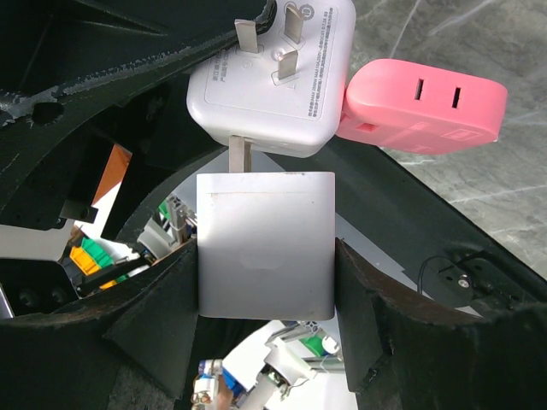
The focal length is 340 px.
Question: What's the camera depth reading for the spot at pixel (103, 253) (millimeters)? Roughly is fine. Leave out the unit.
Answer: 2043

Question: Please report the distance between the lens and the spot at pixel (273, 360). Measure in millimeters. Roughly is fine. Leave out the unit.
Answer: 973

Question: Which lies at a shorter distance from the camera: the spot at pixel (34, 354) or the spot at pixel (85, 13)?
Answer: spot at pixel (34, 354)

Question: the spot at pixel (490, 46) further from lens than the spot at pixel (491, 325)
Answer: yes

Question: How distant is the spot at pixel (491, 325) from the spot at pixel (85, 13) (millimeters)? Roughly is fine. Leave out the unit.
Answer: 139

